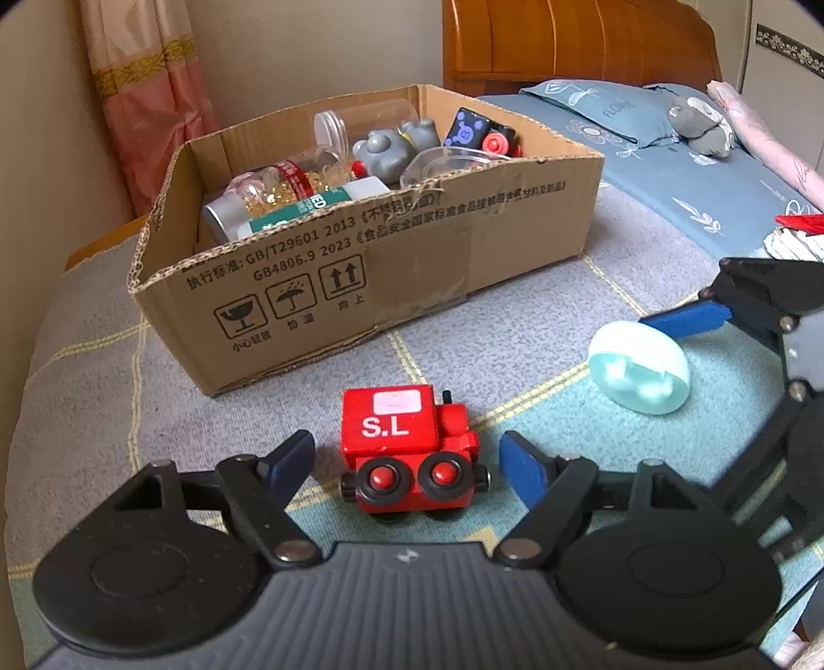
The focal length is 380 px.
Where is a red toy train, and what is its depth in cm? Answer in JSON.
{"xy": [410, 450], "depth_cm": 13.2}
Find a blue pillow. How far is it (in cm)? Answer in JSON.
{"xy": [633, 112], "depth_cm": 73.8}
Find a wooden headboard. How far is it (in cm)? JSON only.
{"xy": [499, 45], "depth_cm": 83.8}
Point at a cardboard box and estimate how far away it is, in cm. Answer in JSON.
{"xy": [267, 303], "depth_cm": 15.6}
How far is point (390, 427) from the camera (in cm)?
13.7
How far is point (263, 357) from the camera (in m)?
0.176
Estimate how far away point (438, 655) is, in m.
0.036
